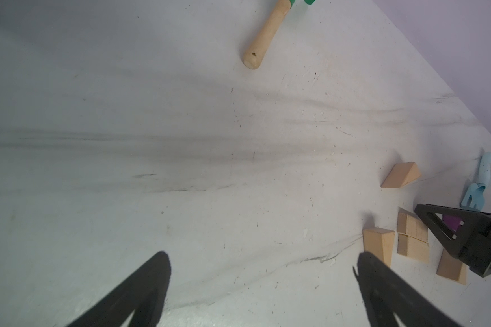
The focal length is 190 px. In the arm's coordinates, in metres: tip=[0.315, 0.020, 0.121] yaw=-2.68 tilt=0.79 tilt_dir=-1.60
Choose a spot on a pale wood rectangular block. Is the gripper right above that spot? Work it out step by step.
Pale wood rectangular block: pixel (452, 268)
Spot straight below the gripper: (220, 231)
Error right in the picture: about 0.396 m
Error up in the picture: about -0.083 m
Picture right, in the arm's axes = (cos(yaw), sin(yaw)) = (cos(-2.68), sin(-2.68)) = (-0.895, -0.445)
Picture up, in the arm's axes = (-sin(yaw), cos(yaw)) = (0.445, -0.895)
Move = error right * picture right + error up * picture up = 0.396 * (-0.895, -0.445) + (-0.083) * (0.445, -0.895) = (-0.391, -0.102) m
New position = tip + move = (0.315, 0.020) + (-0.391, -0.102) = (-0.076, -0.082) m
Length of the move = sqrt((-0.391)^2 + (-0.102)^2) = 0.404 m
Lined up (within 0.02 m)? 0.404 >= 0.02, so no
